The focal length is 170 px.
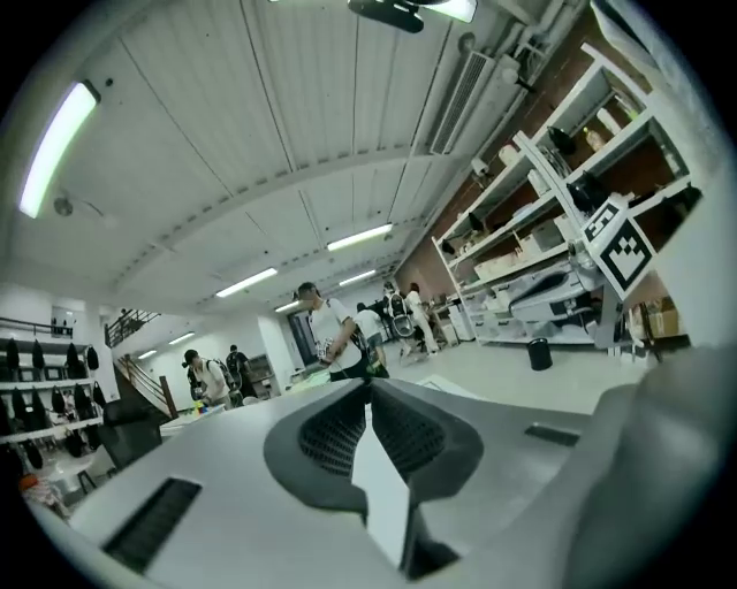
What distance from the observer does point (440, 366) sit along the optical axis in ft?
8.810

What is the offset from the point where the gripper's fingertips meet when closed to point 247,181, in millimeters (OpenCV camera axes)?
(-1298, -1283, 1351)

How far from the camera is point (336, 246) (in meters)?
2.975

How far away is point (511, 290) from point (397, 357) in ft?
10.727

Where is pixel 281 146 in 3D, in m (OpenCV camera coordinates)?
(-0.831, -1.452, 1.294)

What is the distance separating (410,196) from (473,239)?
1586 mm

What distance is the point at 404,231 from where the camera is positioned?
4.001 m

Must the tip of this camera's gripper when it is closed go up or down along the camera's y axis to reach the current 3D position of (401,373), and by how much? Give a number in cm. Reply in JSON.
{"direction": "down", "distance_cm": 147.0}

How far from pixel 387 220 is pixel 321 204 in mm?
1678

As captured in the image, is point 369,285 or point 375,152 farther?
point 369,285

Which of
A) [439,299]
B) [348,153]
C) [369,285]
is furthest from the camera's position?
[369,285]

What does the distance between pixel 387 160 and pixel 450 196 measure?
1.765 meters

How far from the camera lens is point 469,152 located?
1.813m

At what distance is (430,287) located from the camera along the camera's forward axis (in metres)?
4.885

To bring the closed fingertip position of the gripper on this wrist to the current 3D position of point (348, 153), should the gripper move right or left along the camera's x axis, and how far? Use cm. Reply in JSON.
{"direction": "left", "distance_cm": 22.0}

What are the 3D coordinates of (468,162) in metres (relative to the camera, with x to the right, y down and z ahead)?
(1.654, -2.157, 2.193)

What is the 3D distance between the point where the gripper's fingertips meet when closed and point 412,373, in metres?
3.235

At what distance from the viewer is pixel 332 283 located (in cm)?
506.6

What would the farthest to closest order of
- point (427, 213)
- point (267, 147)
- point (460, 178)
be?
1. point (427, 213)
2. point (460, 178)
3. point (267, 147)

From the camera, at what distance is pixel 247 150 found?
1.146 metres

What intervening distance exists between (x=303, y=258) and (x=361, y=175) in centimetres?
217.6

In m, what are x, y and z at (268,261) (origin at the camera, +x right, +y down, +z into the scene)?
(-1.979, -0.670, 3.230)

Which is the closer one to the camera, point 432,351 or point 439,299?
point 432,351

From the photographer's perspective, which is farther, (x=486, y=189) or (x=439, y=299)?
(x=439, y=299)

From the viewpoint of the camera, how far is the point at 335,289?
17.094ft

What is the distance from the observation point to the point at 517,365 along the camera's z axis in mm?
1570

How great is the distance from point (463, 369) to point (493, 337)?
656 mm
